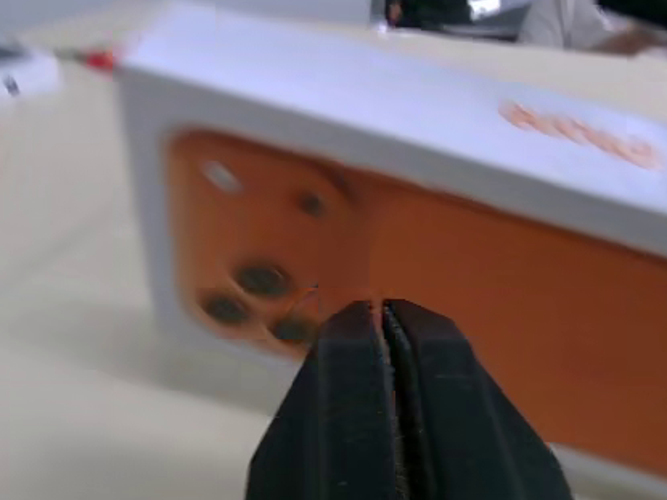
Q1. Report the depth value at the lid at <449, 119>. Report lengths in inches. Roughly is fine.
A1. Approximately 5 inches

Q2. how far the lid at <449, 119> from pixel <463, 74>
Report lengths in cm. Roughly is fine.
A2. Approximately 2 centimeters

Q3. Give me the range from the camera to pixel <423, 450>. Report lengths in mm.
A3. Approximately 62 millimeters

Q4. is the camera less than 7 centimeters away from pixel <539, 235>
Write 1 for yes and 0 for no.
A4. 0

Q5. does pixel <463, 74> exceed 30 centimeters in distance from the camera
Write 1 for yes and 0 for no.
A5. 0

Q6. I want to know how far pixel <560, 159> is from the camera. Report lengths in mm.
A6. Approximately 128 millimeters

